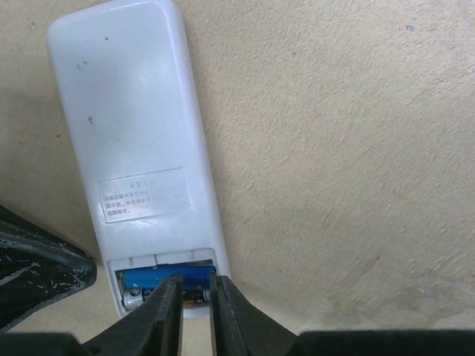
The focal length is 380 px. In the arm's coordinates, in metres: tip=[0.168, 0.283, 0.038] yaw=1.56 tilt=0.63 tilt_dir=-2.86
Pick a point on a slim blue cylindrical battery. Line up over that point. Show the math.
Slim blue cylindrical battery: at (141, 278)
Where the gripper would land: (202, 269)
Offset right in the picture ~ -0.028 m
Offset up in the picture ~ -0.006 m
Picture right, in the arm's axes = (cos(yaw), sin(yaw)) = (cos(1.56), sin(1.56)) = (0.011, 1.000)
Picture up, in the arm's axes = (-sin(yaw), cos(yaw)) = (-1.000, 0.011)
Move = offset right * picture right + offset up * picture up = -0.028 * (0.011, 1.000) + (-0.006) * (-1.000, 0.011) = (0.006, -0.028) m
Target = tip + move = (0.168, 0.283) + (0.006, -0.028) = (0.174, 0.255) m
Length of the move = sqrt(0.006**2 + (-0.028)**2) = 0.029 m
Lined up already (within 0.02 m)? 0.029 >= 0.02, so no
